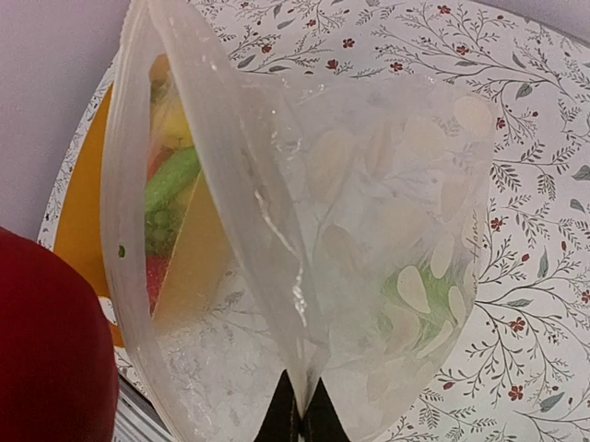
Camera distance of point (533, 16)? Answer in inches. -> 11.3 in
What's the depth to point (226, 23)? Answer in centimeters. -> 43.8 cm
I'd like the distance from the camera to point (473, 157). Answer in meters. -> 0.327 m
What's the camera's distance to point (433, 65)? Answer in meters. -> 0.320 m
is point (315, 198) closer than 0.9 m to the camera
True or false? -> True
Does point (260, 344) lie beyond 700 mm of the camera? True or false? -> False
